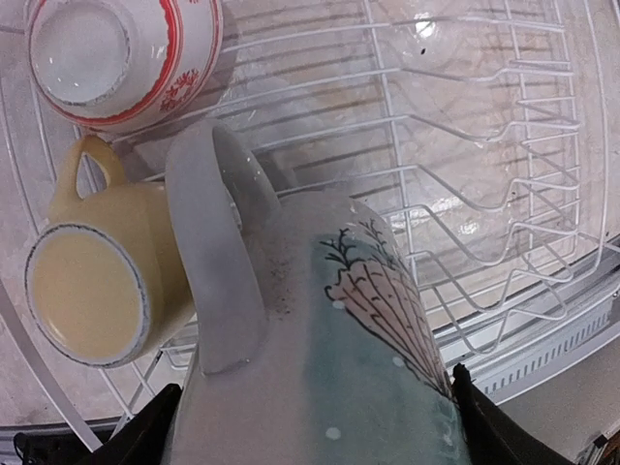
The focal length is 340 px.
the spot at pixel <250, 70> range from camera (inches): 7.7
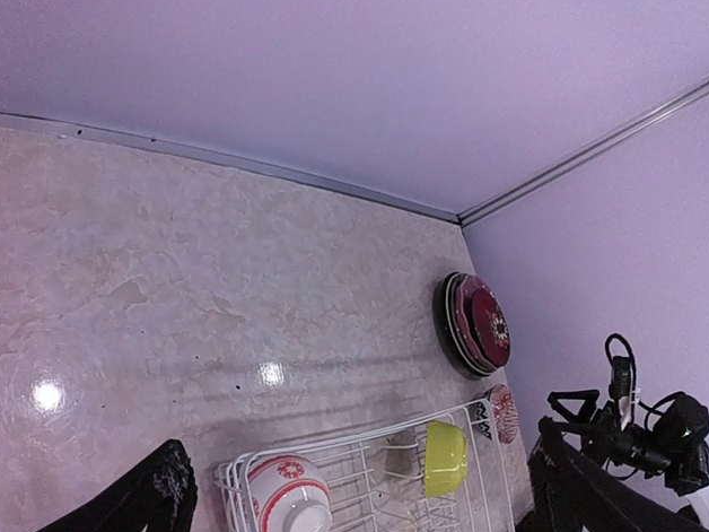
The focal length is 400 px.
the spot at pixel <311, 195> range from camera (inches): 24.8
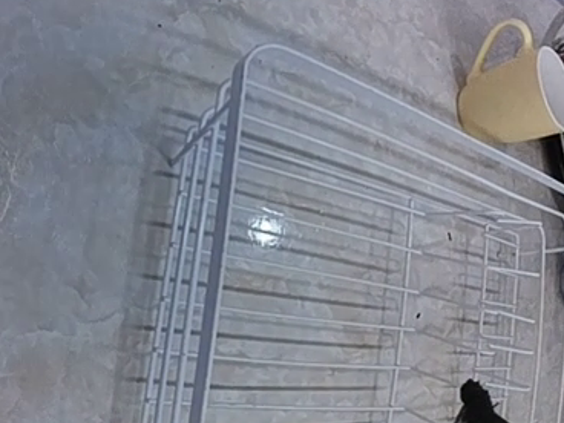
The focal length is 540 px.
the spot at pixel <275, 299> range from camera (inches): 14.3
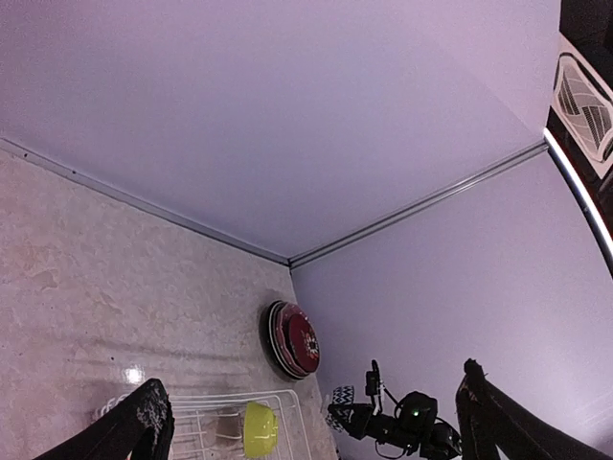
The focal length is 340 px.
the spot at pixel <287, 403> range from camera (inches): 30.2
